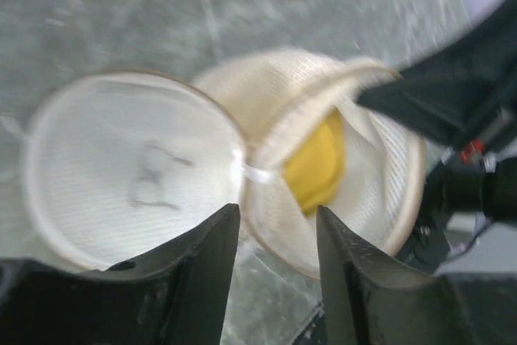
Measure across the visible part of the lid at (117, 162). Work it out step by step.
Real span ≈ 16.1 cm
Endpoints: (27, 206), (224, 111)
Span in the image = √((224 − 27)² + (206 − 111)²) = 219 px
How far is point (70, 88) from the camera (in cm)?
23.9
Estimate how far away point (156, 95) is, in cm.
23.8
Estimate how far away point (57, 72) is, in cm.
23.5
